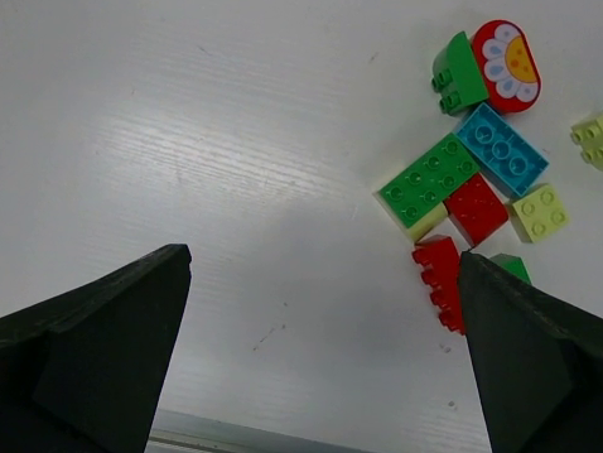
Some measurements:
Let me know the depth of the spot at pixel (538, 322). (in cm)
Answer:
8.7
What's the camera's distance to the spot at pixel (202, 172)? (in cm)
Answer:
34.3
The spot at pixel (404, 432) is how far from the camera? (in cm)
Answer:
35.2
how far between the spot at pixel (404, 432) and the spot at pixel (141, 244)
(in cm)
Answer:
22.5
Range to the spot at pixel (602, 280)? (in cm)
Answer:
35.0
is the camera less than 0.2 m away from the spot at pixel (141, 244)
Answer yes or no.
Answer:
no
